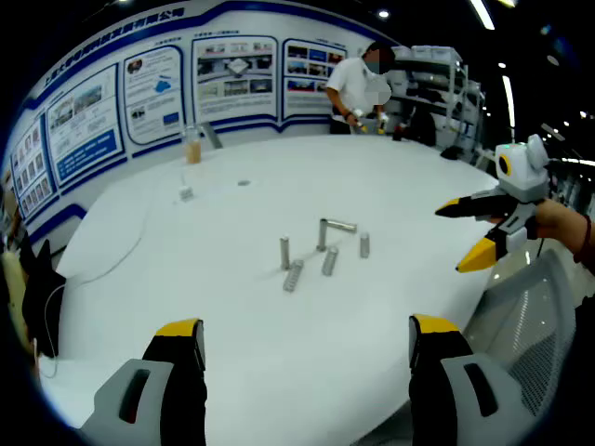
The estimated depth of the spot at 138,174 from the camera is 73.3 cm.
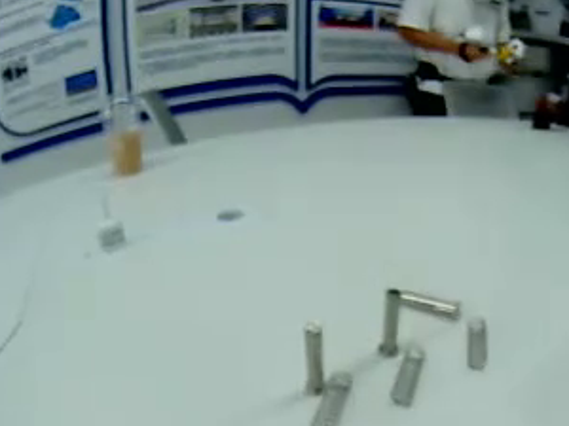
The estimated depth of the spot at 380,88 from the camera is 254.2 cm.
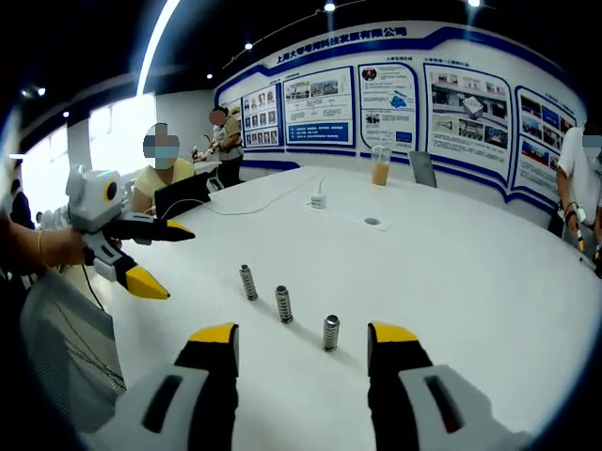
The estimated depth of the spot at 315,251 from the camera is 38.4 cm.
